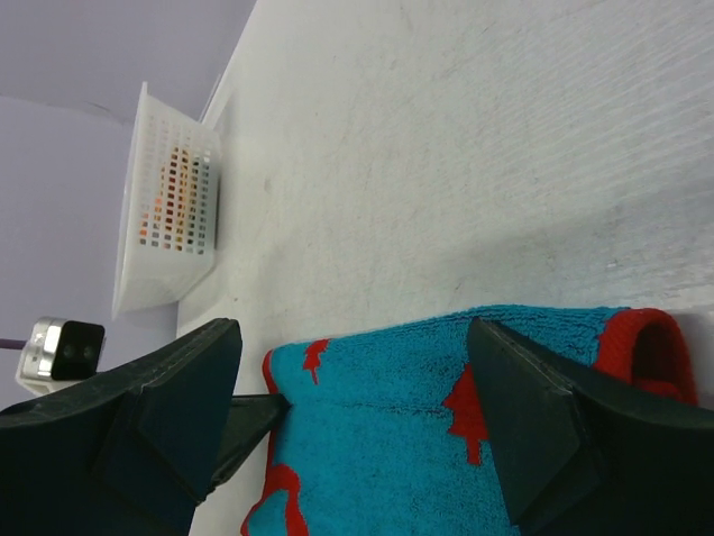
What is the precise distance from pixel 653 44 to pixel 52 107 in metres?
0.96

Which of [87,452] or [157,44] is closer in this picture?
[87,452]

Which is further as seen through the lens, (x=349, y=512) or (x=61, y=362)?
(x=61, y=362)

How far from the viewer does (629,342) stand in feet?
0.34

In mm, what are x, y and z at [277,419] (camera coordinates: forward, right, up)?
(283, -51, -97)

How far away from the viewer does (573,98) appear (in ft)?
0.46

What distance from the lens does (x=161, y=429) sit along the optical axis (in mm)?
90

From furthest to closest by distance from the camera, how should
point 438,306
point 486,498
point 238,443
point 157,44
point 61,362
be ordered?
point 157,44 → point 61,362 → point 238,443 → point 438,306 → point 486,498

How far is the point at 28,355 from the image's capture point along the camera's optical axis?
0.30 metres

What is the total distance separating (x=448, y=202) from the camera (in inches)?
7.45

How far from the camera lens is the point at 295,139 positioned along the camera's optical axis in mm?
363

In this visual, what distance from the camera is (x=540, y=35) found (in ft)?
0.51

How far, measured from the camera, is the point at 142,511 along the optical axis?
0.08 m

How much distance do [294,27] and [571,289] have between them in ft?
1.21

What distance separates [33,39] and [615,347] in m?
0.82

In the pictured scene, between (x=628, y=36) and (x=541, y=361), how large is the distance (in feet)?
0.33

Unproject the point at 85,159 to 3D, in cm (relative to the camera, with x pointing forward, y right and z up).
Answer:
(81.6, -50.7, 20.4)

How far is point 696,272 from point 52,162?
94.9cm

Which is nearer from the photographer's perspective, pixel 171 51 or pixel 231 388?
pixel 231 388

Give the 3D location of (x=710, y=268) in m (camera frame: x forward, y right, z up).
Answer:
(0.104, 0.084, 0.000)

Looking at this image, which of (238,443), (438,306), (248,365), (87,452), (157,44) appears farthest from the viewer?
(157,44)

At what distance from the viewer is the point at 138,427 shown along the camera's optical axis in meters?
0.08

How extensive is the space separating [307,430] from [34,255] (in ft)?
2.38
